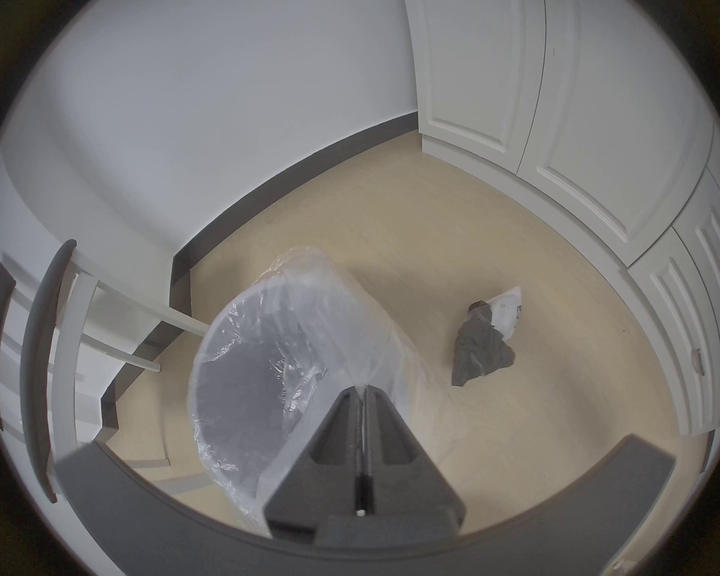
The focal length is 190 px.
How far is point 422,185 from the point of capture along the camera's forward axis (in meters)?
0.58

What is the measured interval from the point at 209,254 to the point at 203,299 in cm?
22.5

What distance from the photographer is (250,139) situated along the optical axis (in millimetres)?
490

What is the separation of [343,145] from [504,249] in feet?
2.34

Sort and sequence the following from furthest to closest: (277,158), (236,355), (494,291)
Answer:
(277,158), (494,291), (236,355)

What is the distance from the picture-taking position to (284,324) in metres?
0.20

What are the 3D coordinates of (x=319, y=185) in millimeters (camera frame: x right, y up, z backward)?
(-157, 405, -694)

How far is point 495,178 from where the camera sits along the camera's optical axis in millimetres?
488

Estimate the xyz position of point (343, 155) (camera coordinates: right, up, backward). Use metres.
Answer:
(-0.069, 0.566, -0.726)

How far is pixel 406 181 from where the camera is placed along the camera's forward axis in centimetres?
60.1

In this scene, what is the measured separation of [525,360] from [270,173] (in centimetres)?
93.4

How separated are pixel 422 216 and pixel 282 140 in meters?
0.56

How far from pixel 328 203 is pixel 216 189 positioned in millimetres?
411

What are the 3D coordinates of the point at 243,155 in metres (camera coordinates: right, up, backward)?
(-0.395, 0.452, -0.515)

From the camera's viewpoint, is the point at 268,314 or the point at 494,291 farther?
the point at 494,291

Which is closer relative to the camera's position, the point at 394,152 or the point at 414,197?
the point at 414,197

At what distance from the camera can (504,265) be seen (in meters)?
0.40

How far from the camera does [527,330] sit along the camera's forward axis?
323mm

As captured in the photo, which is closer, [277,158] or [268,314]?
[268,314]

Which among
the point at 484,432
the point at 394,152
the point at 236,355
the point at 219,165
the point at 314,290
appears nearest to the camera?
the point at 314,290

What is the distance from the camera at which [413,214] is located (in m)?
0.53

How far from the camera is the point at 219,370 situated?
0.17 meters

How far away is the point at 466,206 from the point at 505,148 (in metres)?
0.21
